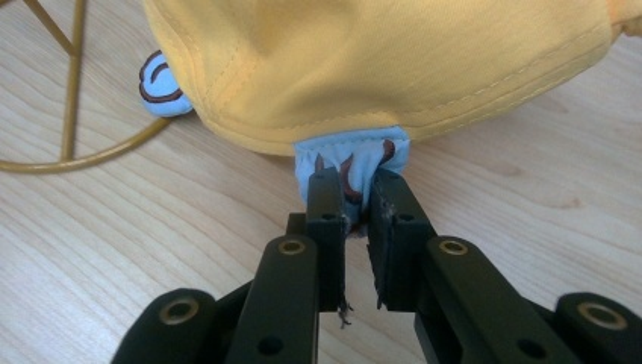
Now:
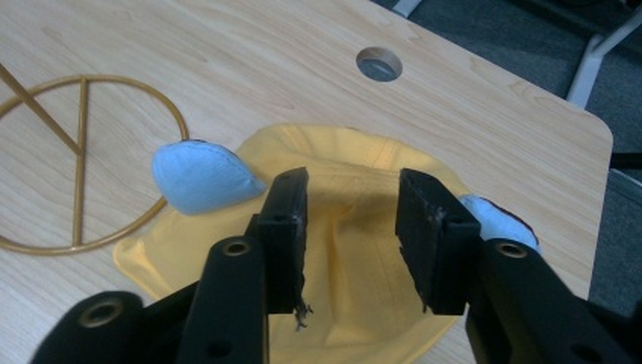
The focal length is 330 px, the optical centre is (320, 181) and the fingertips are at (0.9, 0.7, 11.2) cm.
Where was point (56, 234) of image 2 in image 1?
[42, 148]
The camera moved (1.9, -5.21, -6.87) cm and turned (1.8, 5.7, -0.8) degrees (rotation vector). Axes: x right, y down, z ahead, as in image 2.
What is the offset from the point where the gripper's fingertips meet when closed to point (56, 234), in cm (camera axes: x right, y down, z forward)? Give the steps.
Match in image 1: (42, 148)
Lens distortion: small
With the camera's turn undone = (42, 148) rotated by (-1.8, -5.7, 0.8) degrees = (-18, 151)
Disparity in y = 151 - 234 = -83 px
Pixels from centre = 151 - 181 = -30 px
Depth = (focal length * move down - pixels from centre * move ahead) / disparity = (330 * (-5.21) - (-30) * (-6.87)) / (-83) = (-1719.3 - 206.1) / (-83) = -1925.4 / (-83) = 23.2 cm
Right of the camera: about -18.7 cm
Down from the camera: about 3.8 cm
Offset = (right, down, depth) - fingertips = (-18.7, 3.8, 23.2) - (0.9, 0.7, 11.2) = (-19.6, 3.1, 12.0) cm
Would the fingertips close on that exact spot? no
